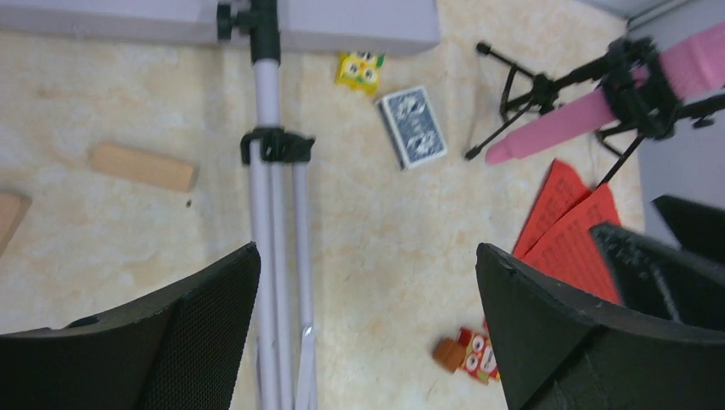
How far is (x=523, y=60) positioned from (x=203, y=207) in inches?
20.01

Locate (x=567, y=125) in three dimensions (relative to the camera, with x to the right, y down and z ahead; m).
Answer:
(0.189, -0.075, 0.349)

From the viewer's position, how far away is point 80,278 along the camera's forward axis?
0.987 ft

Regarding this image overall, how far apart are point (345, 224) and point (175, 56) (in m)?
0.24

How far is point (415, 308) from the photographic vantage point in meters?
0.44

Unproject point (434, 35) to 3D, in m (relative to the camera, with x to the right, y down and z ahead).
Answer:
(0.075, -0.193, 0.417)

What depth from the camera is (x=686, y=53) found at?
0.902 ft

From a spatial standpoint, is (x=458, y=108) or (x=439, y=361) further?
(x=458, y=108)

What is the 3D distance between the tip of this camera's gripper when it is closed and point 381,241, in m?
0.28

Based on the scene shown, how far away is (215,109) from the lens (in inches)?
14.25

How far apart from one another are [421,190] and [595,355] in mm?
391

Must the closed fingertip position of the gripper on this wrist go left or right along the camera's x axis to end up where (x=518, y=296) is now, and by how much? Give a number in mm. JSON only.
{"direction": "right", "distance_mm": 43}

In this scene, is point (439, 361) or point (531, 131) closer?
point (531, 131)

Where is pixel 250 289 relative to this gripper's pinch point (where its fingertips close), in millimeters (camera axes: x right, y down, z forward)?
(-43, 12, -13)

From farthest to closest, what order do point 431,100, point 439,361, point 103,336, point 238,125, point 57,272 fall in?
point 431,100 → point 439,361 → point 238,125 → point 57,272 → point 103,336

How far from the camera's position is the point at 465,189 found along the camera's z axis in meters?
0.49

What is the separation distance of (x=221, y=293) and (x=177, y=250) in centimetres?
26.2

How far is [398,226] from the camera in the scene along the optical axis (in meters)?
0.44

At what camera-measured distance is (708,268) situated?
173 mm

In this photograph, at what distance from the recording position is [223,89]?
36.8 cm

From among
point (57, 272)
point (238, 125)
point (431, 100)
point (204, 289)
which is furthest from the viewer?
point (431, 100)

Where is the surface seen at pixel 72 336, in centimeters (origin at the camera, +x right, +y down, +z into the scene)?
(-4.5, 2.0, 5.5)

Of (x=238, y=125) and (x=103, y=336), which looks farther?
(x=238, y=125)

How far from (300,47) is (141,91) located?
0.515 ft

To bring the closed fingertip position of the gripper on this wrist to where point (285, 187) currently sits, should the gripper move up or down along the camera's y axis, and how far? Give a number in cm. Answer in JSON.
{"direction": "up", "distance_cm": 3.8}

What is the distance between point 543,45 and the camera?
59.6 cm

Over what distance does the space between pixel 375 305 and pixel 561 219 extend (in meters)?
0.34
